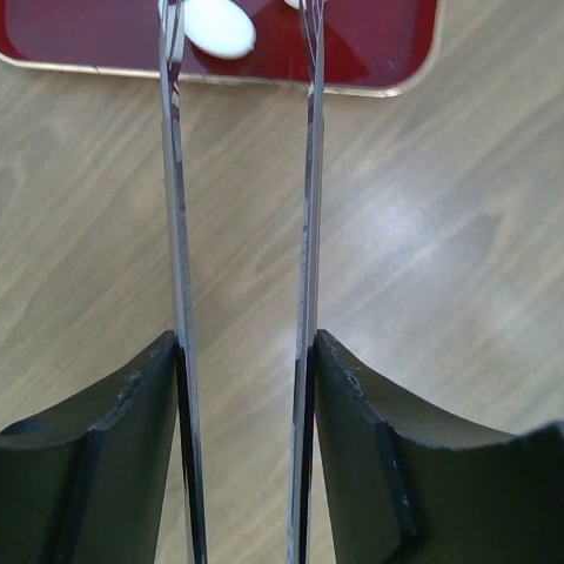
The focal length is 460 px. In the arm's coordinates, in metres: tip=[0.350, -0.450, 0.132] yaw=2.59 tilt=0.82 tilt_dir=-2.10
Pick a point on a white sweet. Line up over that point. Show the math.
White sweet: at (219, 26)
Going straight down, the gripper lands at: (251, 300)
Gap right in the image ≈ -0.016 m
Gap up in the image ≈ 0.142 m
Image right, in the arm's axes = (cos(yaw), sin(yaw)) = (cos(2.59), sin(2.59)) = (-0.852, 0.524)
Image up, in the arm's axes = (-sin(yaw), cos(yaw)) = (-0.524, -0.852)
Move = gap right × image right + gap up × image up = -0.016 × (-0.852, 0.524) + 0.142 × (-0.524, -0.852) = (-0.061, -0.129) m
Target = tip + move = (0.350, -0.450) + (-0.061, -0.129) = (0.289, -0.579) m
Distance to move = √((-0.061)² + (-0.129)²) = 0.143 m
Lined up to begin with (within 0.02 m)? 0.143 ≥ 0.02, so no
